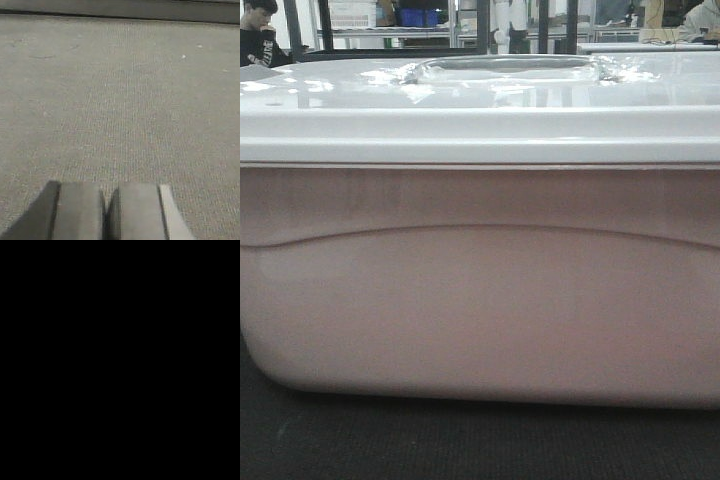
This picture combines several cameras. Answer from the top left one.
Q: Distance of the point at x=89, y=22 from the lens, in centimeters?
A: 94.0 centimeters or so.
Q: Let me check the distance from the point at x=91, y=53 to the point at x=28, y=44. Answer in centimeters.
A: Looks like 10.8 centimeters.
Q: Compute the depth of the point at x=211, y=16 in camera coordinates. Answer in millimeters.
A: Estimated at 964 millimeters.
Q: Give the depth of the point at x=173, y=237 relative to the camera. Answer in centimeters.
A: 9.3 centimeters from the camera.
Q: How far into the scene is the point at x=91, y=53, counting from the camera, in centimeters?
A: The point at x=91, y=53 sits about 75.3 centimeters away.
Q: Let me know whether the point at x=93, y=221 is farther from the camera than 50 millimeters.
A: Yes
